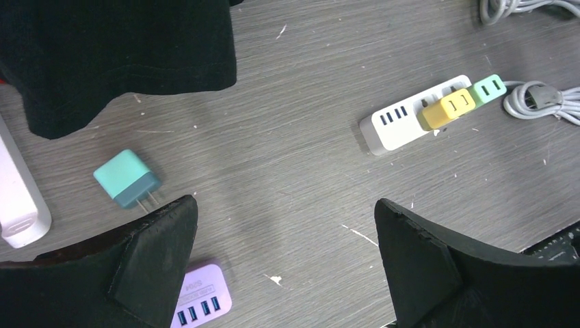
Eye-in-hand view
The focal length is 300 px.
[request] If I rotate the picture 270 degrees clockwise, is the gripper above or below the teal plug seen at (127, 180)?
[reply] Above
[request] Using pixel coordinates with the origin at the top-left corner, does the yellow USB plug seen at (455, 104) have a smaller x value than the teal plug seen at (127, 180)?
[reply] No
[request] If someone blew on the yellow USB plug seen at (455, 104) from the side facing away from the middle of the photo, which way would it drift in the image, right or left?
[reply] Left
